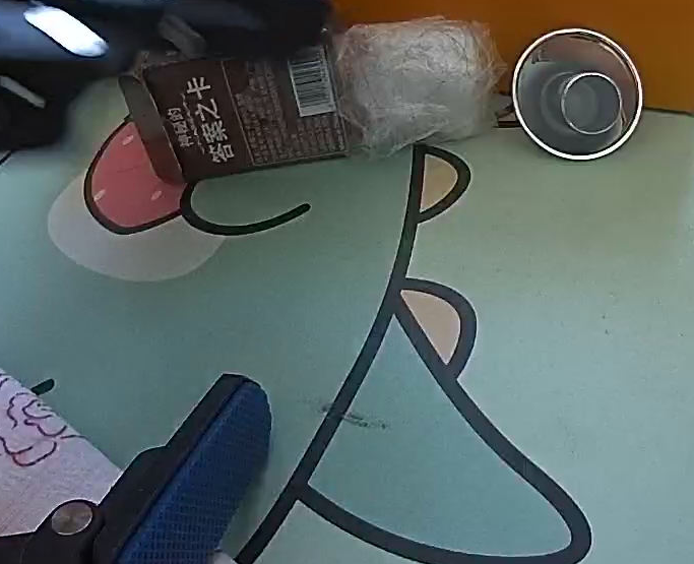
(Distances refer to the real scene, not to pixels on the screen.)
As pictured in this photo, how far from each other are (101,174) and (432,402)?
143 mm

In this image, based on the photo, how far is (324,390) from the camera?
0.133 meters

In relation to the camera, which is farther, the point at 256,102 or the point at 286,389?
the point at 256,102

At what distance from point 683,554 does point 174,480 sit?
84mm

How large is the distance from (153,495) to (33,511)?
0.038m

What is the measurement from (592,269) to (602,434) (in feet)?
0.140

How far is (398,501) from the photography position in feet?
0.371

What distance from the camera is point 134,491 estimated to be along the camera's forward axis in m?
0.085

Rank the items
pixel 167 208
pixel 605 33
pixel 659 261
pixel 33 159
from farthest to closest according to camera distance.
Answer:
pixel 33 159 → pixel 167 208 → pixel 605 33 → pixel 659 261

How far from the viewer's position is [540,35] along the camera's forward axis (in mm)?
168

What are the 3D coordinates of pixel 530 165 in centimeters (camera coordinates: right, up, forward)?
(5.0, 3.2, 16.5)

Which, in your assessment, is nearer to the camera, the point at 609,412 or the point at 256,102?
the point at 609,412

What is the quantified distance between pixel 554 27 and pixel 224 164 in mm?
105

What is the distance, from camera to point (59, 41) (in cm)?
8.0

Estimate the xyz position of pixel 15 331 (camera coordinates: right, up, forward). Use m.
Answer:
(-0.098, -0.017, 0.165)

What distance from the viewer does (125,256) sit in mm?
175

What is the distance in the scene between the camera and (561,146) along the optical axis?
0.163 m

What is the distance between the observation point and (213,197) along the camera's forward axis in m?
0.183

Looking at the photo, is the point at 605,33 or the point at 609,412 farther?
the point at 605,33

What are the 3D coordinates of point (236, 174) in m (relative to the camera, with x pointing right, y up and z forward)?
(-0.034, 0.031, 0.187)

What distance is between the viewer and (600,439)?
11.1cm

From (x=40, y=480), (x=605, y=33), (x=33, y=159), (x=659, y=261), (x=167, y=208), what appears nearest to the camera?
(x=40, y=480)
